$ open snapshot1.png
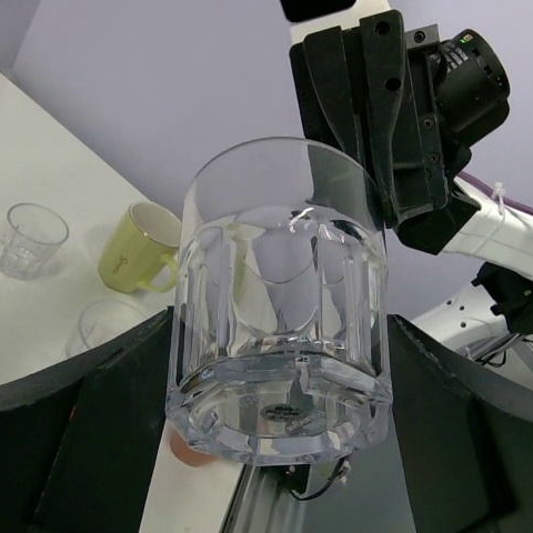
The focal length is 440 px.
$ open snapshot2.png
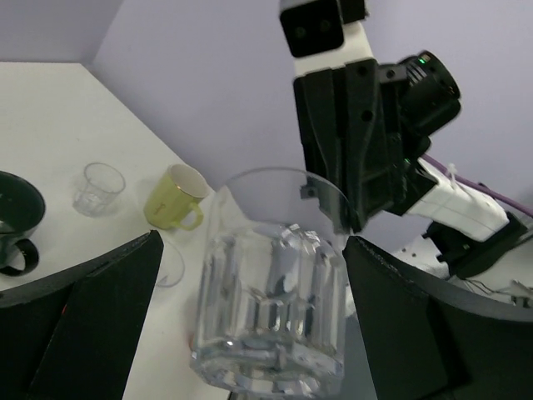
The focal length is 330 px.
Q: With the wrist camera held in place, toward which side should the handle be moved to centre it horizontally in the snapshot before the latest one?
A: right
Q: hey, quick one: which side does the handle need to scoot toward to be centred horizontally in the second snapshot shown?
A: right
